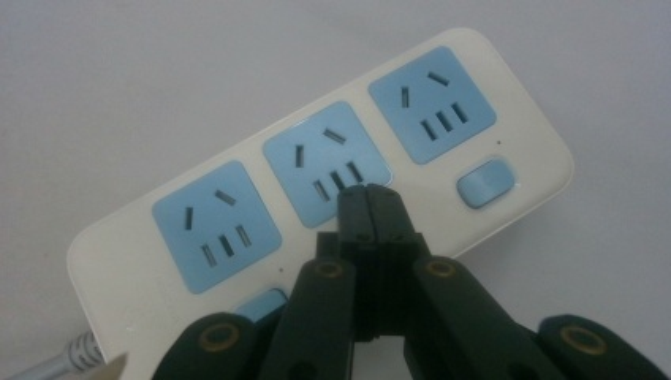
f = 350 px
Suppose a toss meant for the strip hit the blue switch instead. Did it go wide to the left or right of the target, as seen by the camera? right
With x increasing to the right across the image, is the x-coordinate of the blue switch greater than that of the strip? yes
